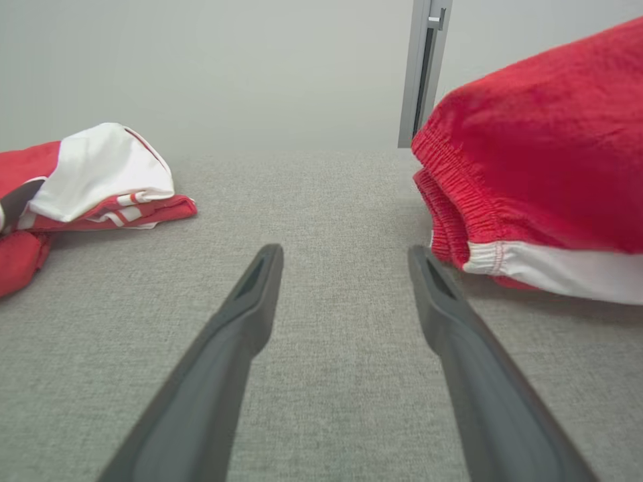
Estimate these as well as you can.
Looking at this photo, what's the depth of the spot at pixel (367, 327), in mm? Roughly 188 mm.
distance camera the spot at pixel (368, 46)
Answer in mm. Roughly 574 mm.
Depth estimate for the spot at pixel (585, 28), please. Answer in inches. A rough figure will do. Roughly 21 in.
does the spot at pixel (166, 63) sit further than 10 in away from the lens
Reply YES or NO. YES.
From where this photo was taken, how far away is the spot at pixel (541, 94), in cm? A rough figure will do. Roughly 14 cm.
